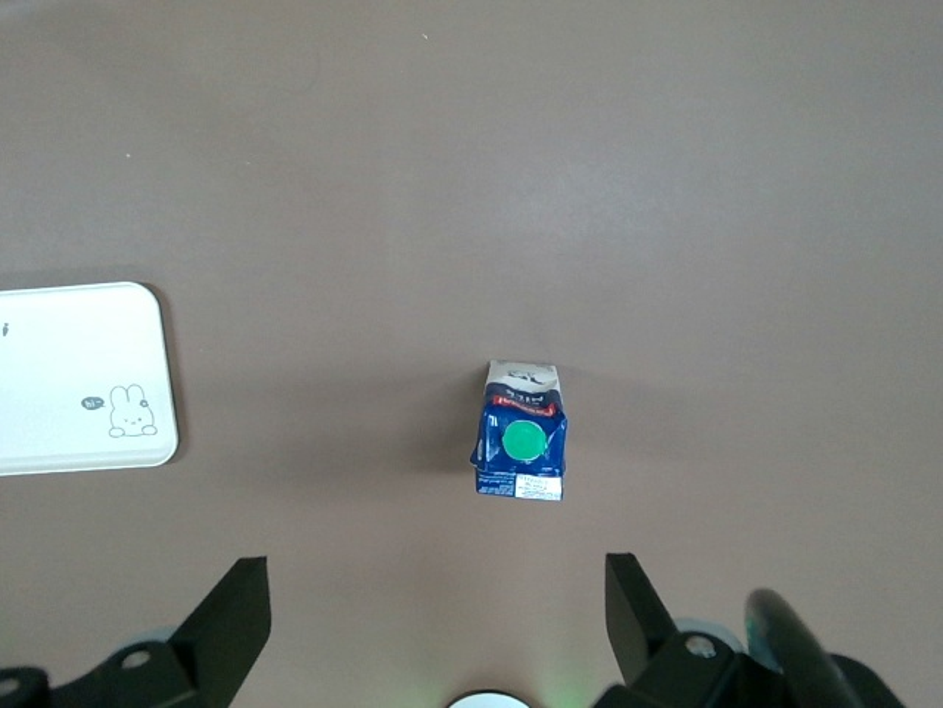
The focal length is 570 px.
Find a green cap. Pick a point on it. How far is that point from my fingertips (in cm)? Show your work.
Where the fingertips would meet: pixel (437, 564), depth ≈ 16.4 cm
Green cap: pixel (525, 438), depth ≈ 45.7 cm
Ahead = object depth - fingertip depth = 45.7 - 16.4 = 29.3 cm
Right of the fingertips ≈ 5.1 cm
Down from the fingertips ≈ 0.6 cm
Straight-line distance = sqrt(ahead^2 + right^2 + down^2) = sqrt(29.3^2 + 5.1^2 + 0.6^2) = 29.7 cm
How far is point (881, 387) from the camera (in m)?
0.65
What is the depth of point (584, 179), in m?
0.62
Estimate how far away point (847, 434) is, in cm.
65.5
